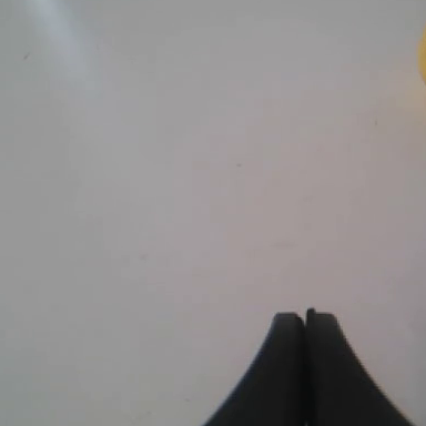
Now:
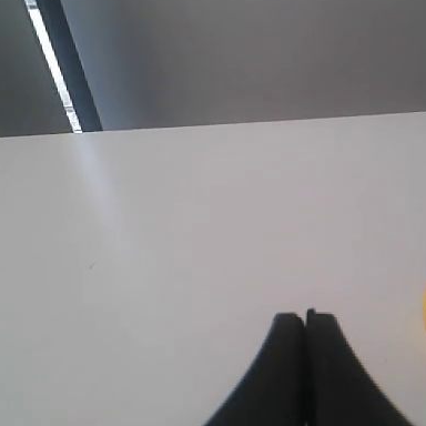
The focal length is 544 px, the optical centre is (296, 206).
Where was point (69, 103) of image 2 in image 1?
out of view
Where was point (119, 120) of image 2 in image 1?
out of view
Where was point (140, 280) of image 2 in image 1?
[85, 61]
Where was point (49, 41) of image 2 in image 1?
out of view
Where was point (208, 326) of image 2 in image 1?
[167, 101]
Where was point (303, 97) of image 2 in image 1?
out of view
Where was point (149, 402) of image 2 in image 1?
[102, 177]
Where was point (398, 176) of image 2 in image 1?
out of view
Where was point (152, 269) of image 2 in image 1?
[99, 49]
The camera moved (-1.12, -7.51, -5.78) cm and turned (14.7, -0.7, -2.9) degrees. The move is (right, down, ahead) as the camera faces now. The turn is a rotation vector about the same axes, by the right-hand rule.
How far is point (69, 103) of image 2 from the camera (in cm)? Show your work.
Match in image 1: out of view, so can't triangulate
Depth ≈ 99.1 cm
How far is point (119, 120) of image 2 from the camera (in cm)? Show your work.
Match in image 1: out of view, so can't triangulate
Depth ≈ 104.1 cm
